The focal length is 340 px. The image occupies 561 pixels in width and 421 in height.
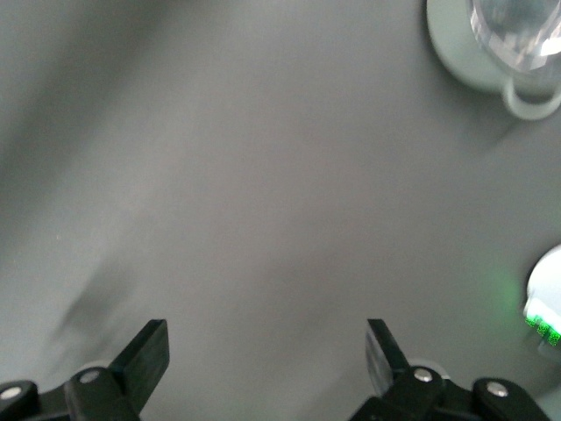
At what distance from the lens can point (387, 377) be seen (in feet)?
0.38

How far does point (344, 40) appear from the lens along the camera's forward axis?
0.49 meters

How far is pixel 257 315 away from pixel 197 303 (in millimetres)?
115

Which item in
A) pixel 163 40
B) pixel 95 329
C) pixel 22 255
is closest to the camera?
pixel 163 40

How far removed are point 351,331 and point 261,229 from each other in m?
0.27

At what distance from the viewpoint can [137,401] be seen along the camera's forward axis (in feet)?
0.41

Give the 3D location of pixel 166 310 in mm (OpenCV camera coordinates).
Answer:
(-222, 189, 645)

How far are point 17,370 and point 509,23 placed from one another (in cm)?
105.9

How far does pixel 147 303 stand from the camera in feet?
2.10

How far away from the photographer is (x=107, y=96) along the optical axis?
0.52m

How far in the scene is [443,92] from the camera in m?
0.51

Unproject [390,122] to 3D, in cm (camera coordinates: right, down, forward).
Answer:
(16.8, -14.0, 52.9)

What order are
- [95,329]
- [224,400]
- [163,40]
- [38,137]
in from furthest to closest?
[224,400], [95,329], [38,137], [163,40]

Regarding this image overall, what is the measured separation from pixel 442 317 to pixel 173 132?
587 millimetres

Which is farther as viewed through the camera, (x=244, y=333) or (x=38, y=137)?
(x=244, y=333)

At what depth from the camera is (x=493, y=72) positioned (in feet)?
1.34

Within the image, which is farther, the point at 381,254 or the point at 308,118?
the point at 381,254

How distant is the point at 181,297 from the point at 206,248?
4.54 inches

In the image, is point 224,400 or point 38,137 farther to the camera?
point 224,400

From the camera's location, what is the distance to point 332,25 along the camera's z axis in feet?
1.60

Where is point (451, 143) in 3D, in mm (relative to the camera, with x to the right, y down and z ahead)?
(270, -109, 538)

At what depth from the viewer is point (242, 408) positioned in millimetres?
721

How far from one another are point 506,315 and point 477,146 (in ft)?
1.10
